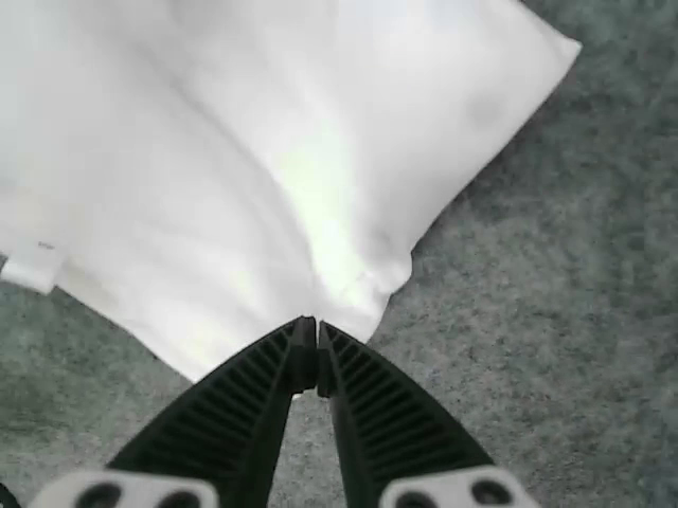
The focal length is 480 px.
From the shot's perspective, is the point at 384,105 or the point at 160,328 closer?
the point at 384,105

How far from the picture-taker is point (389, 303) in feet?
0.612

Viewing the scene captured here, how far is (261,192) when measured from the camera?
16.2cm

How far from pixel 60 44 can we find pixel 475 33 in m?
0.122

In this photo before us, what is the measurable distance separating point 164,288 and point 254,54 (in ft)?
0.297

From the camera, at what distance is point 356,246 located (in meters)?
0.166

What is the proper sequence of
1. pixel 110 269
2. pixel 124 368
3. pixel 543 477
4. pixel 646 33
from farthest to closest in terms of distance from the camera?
pixel 543 477 → pixel 124 368 → pixel 110 269 → pixel 646 33

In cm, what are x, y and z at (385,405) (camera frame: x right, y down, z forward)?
(0.7, 3.1, 9.7)

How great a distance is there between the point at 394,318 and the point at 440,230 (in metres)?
0.041

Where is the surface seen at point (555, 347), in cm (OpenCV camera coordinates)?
(8.4, 3.8, 19.6)

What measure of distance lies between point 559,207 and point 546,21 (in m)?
0.061

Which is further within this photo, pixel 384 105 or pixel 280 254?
pixel 280 254

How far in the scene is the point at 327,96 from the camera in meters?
0.147

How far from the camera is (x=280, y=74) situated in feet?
0.476

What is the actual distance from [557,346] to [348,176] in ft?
0.371

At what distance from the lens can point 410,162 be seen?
0.508 ft

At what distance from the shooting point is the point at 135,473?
0.251 ft

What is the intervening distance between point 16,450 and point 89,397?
0.057m

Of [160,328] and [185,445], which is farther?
[160,328]

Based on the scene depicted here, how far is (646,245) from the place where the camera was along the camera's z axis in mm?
174

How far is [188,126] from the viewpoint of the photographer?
0.153 meters

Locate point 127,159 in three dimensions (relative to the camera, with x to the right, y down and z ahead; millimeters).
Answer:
(-73, -31, 158)

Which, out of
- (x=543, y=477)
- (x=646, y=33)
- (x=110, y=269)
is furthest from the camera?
(x=543, y=477)
